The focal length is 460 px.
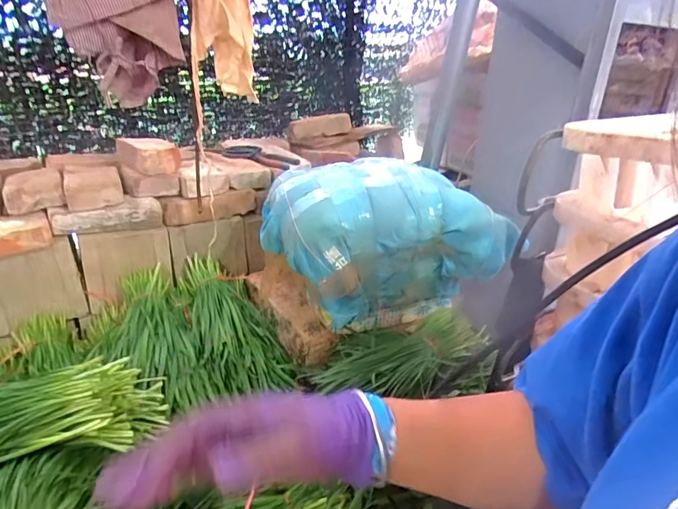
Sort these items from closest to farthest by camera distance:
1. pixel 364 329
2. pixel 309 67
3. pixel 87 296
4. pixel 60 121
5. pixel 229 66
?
1. pixel 229 66
2. pixel 364 329
3. pixel 87 296
4. pixel 60 121
5. pixel 309 67

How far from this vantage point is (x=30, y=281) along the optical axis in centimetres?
104.4

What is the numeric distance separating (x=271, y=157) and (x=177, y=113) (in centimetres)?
41.3

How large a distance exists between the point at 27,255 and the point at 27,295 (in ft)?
0.336

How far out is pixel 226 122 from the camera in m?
1.593

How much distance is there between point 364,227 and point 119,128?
1001 millimetres

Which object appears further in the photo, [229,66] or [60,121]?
[60,121]

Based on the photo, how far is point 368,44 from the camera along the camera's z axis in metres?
1.608

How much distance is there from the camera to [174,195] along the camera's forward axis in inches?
47.12

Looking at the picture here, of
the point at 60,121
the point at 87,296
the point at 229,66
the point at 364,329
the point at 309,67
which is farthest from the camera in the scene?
the point at 309,67

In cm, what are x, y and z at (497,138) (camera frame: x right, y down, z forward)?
(49.5, -36.4, 144.4)

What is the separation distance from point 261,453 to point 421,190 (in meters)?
0.778

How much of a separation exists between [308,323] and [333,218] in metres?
0.268

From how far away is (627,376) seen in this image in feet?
0.771

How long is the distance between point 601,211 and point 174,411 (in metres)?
0.731

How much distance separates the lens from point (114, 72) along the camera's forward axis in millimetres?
909

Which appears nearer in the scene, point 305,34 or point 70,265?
point 70,265

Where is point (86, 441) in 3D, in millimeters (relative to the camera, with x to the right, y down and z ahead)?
(-370, 273, 675)

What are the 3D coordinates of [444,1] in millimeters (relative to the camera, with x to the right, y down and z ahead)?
(368, -884, 1610)

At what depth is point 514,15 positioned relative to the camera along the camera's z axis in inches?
45.51

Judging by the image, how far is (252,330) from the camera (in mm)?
1014

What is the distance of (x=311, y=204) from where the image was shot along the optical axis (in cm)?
90.3
